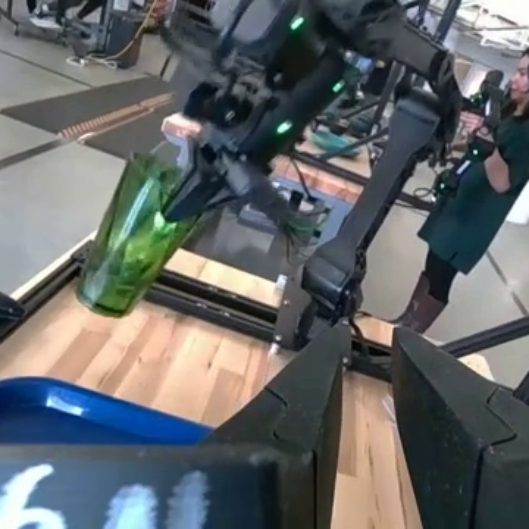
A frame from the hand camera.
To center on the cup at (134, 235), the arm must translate left.
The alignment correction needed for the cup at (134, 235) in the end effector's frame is 20 cm to the left and 7 cm down.
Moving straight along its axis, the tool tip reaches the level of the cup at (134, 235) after 34 cm.
